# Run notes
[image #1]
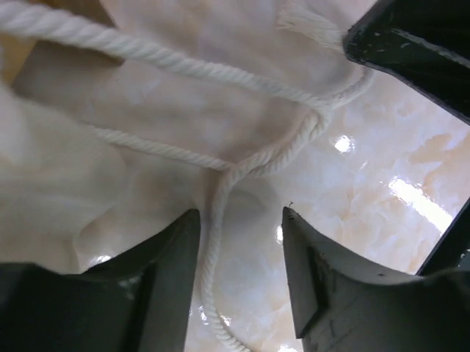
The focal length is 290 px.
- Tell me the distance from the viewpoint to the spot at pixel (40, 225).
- 13 cm.
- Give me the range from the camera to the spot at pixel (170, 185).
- 15 cm.
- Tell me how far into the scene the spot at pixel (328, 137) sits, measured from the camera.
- 16 cm.
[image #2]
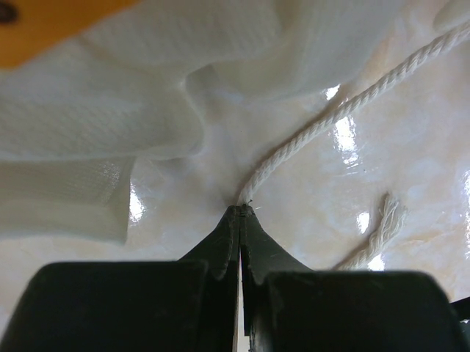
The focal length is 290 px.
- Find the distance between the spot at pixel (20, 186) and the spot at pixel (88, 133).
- 5 cm.
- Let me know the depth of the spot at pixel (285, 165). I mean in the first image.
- 16 cm.
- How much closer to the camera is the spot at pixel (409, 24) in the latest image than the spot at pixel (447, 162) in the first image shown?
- 5 cm.
